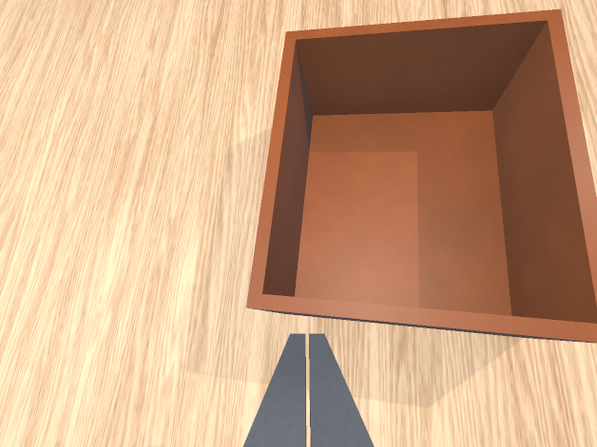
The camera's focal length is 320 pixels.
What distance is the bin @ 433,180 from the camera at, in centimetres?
22.2
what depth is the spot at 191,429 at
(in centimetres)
20.5
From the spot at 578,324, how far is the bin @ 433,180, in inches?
4.9
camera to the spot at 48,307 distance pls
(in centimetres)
25.2
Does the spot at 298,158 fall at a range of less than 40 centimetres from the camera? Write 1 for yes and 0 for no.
1
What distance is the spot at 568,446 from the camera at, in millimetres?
168
